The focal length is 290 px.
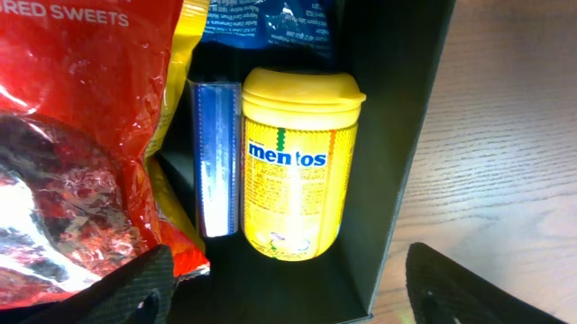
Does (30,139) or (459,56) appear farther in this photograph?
(459,56)

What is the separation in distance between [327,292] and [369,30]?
5.31 inches

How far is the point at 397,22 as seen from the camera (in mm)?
112

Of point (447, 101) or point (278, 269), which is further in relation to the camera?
point (447, 101)

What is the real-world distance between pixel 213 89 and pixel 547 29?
239mm

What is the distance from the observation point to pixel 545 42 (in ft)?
0.684

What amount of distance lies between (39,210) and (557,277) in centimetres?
52.4

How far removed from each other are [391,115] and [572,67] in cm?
21.6

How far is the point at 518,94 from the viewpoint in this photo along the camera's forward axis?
222mm

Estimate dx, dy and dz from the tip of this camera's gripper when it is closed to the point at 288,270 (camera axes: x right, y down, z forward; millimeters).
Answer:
(2, 30, 76)

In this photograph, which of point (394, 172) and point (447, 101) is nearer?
point (394, 172)

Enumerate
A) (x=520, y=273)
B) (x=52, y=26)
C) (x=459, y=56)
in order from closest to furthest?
(x=52, y=26) < (x=459, y=56) < (x=520, y=273)

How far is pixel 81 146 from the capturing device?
3.10 inches

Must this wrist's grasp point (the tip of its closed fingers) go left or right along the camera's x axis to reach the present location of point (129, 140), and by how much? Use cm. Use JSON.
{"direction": "left", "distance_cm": 4.3}

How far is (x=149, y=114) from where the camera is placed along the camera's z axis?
8.2cm

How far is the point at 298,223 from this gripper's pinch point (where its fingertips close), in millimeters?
42

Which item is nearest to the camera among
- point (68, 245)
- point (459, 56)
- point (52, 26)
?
point (52, 26)

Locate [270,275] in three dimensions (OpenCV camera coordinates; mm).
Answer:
(-8, 66, 167)

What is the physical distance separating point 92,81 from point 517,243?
39.7 centimetres

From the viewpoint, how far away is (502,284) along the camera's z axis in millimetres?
340

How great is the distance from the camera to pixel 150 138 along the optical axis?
85mm

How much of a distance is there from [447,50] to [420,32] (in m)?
0.110

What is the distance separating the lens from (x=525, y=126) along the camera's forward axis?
0.784ft

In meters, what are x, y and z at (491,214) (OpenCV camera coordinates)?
(0.197, 0.052, 0.277)

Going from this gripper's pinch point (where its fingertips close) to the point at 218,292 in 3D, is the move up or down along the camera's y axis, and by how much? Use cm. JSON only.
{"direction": "down", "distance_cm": 3.7}

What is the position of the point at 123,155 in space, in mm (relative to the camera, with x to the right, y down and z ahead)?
(-46, -1, 82)

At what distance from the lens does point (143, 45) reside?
0.077 meters
